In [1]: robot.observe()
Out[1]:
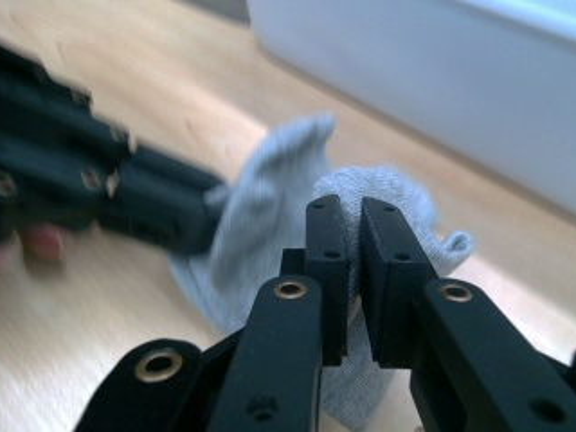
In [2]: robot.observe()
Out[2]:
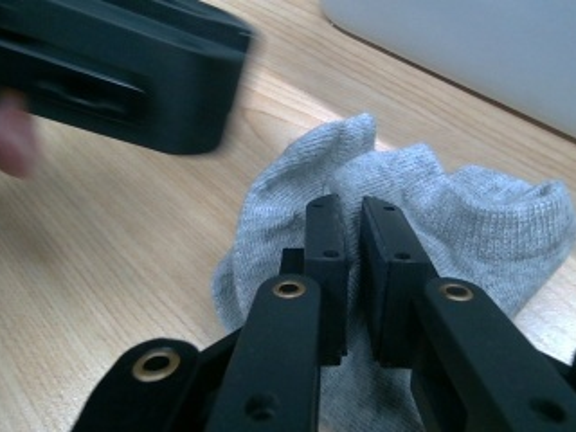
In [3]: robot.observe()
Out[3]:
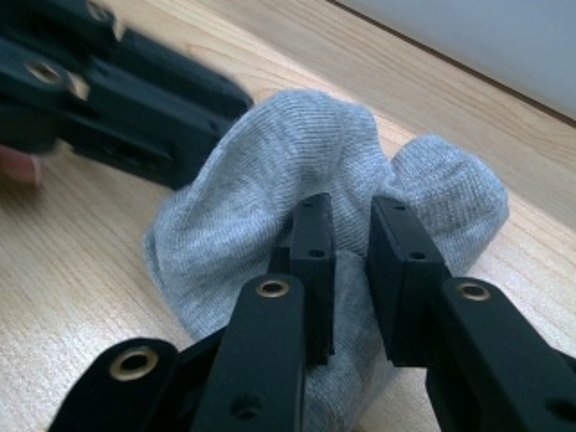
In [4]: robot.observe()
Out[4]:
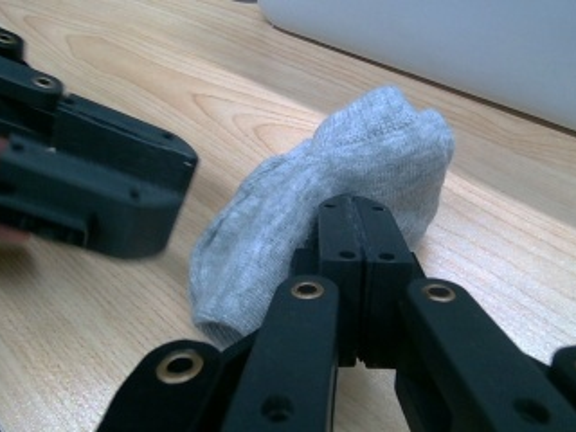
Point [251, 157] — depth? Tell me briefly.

Around 17.2cm.

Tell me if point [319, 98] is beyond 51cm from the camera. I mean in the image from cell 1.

No

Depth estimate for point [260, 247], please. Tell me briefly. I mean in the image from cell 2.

That's 9.7cm.

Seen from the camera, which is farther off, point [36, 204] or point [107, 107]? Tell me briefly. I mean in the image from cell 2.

Point [36, 204], it's more distant.

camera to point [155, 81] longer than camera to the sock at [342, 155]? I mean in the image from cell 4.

Yes

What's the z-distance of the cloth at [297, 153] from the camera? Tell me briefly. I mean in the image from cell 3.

Its depth is about 8.9cm.

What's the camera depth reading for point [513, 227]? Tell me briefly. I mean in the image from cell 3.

12.2cm, roughly.

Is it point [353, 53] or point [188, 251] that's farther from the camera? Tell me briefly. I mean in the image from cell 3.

It would be point [353, 53].

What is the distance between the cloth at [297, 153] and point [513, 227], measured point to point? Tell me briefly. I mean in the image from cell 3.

8.1cm

